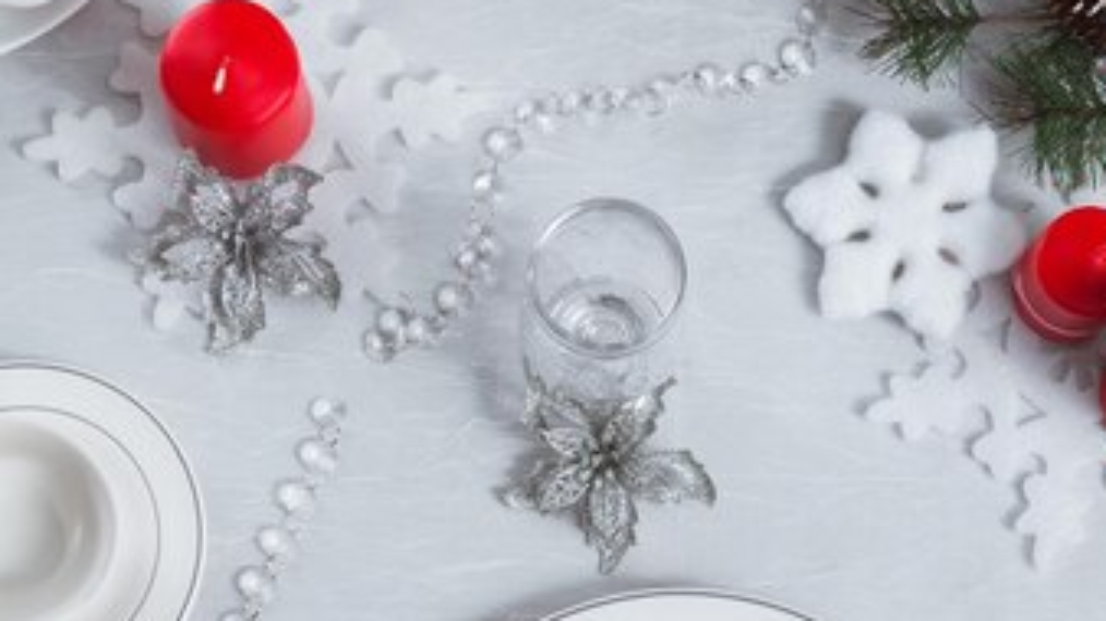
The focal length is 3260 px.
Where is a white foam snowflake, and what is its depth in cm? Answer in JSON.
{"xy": [341, 109], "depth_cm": 138.3}
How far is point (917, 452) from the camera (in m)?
1.38
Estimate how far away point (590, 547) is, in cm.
135.5
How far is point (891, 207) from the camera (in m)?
1.39
